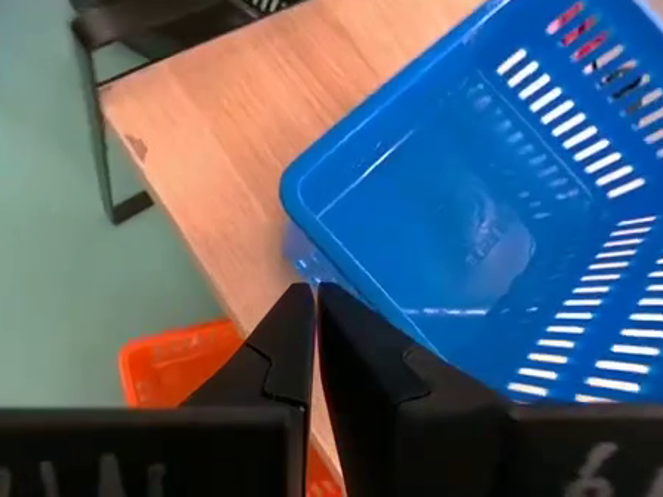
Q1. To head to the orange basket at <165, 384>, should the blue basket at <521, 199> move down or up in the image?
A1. down

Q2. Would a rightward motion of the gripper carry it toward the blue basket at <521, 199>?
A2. yes

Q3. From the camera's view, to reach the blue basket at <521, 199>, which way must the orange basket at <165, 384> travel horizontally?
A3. right

